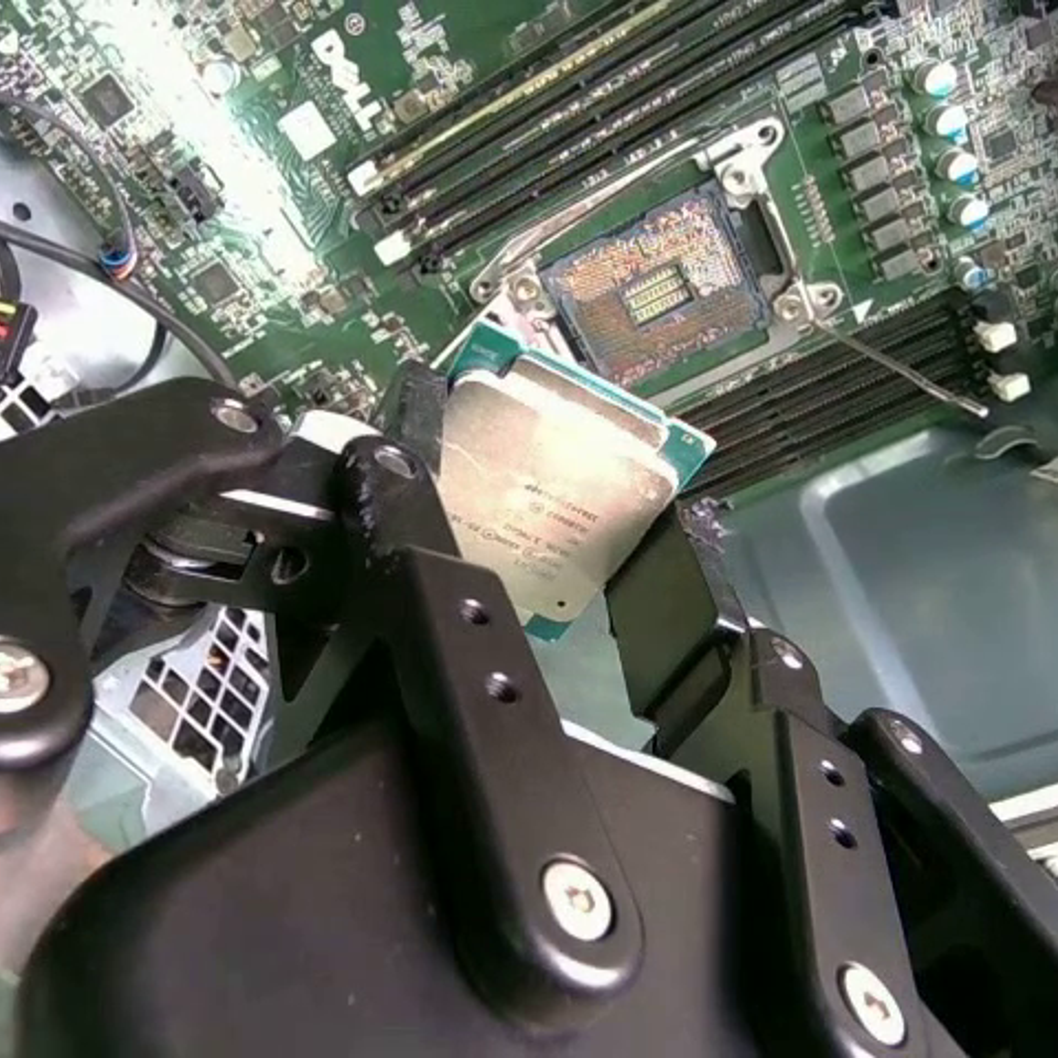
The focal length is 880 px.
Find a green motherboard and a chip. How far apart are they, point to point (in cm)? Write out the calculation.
Green motherboard: pixel (673, 186), depth ≈ 25.8 cm
Chip: pixel (657, 292), depth ≈ 27.6 cm
Difference across the image ≈ 2.7 cm
Depth difference = 27.6 - 25.8 = 1.8 cm
Total distance = sqrt(difference across the image^2 + depth difference^2) = sqrt(2.7^2 + 1.8^2) = 3.2 cm
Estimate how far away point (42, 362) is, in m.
0.308
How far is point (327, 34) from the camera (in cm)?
23.8
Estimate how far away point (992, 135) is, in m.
0.249
